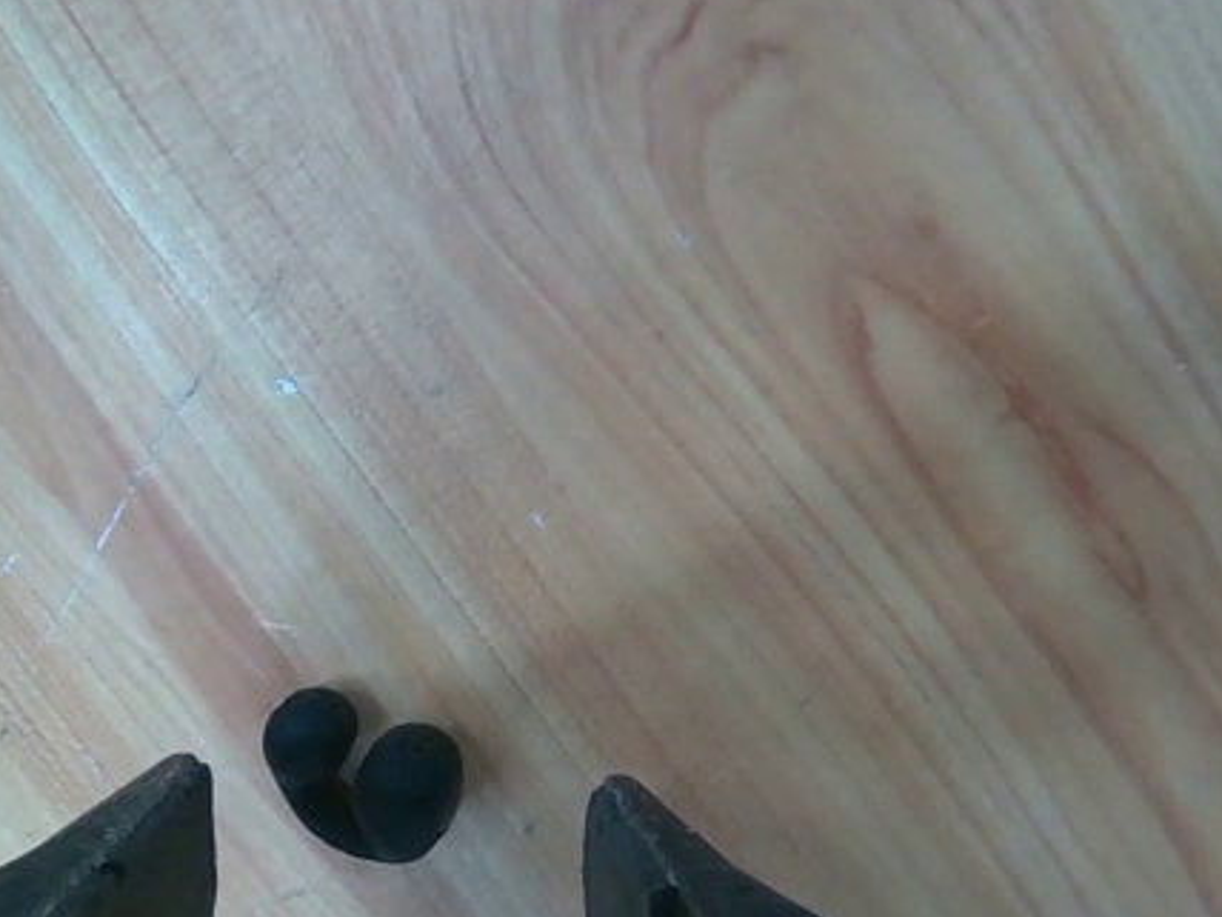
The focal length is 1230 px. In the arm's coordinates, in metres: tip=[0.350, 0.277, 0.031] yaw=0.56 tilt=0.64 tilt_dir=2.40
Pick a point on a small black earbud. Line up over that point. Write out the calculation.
Small black earbud: at (364, 778)
Spot straight below the gripper: (401, 777)
Offset right in the picture ~ -0.005 m
Offset up in the picture ~ 0.000 m
Picture right, in the arm's axes = (cos(yaw), sin(yaw)) = (cos(0.56), sin(0.56)) = (0.847, 0.531)
Picture up, in the arm's axes = (-sin(yaw), cos(yaw)) = (-0.531, 0.847)
Move = offset right * picture right + offset up * picture up = -0.005 * (0.847, 0.531) + 0.000 * (-0.531, 0.847) = (-0.004, -0.003) m
Target = tip + move = (0.350, 0.277) + (-0.004, -0.003) = (0.346, 0.274) m
Distance to move = sqrt((-0.004)**2 + (-0.003)**2) = 0.005 m
Already lined up (within 0.02 m)? 0.005 < 0.02, so yes
